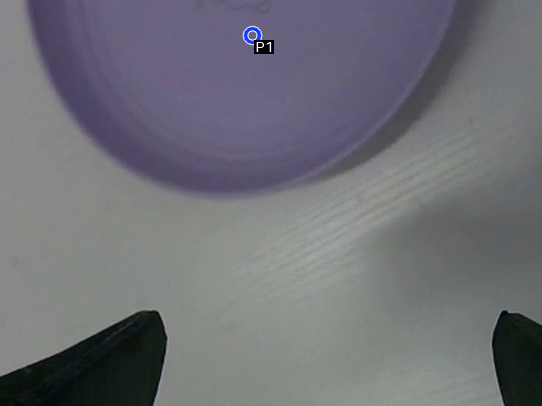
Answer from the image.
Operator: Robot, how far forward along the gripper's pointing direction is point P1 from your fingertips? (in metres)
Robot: 0.148m.
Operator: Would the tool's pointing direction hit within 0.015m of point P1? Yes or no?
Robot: No.
